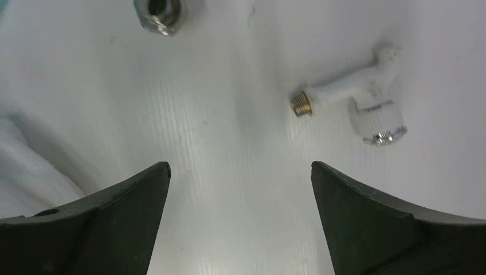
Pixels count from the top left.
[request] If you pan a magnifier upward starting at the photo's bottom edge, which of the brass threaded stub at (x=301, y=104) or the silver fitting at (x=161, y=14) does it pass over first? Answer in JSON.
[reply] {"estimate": "the brass threaded stub"}
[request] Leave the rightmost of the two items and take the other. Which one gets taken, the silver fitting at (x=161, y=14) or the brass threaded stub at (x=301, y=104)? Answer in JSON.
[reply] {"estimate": "the silver fitting"}
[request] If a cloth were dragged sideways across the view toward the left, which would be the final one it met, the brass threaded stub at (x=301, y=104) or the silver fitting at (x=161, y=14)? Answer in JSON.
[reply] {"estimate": "the silver fitting"}
